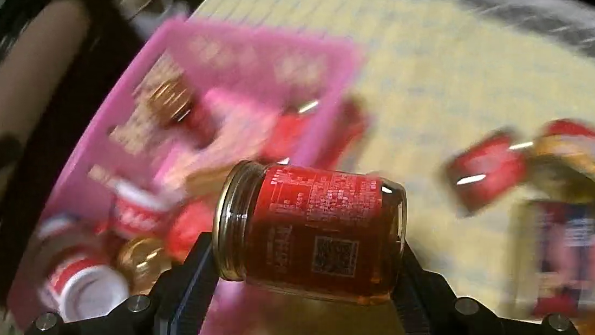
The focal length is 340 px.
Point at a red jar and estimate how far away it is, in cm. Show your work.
Position in the image: (316, 233)
Endpoints: (214, 219), (403, 244)
Span in the image = sqrt((403 - 214)**2 + (244 - 219)**2) = 191 px
Real span ~ 5.9 cm
Depth = focal length * real span / span in the image = 340 * 5.9 / 191 = 10.5 cm
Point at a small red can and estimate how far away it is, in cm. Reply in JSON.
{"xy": [491, 167], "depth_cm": 21.8}
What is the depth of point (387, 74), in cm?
32.2
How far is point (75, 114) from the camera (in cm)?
67.9
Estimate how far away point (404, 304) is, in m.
0.088
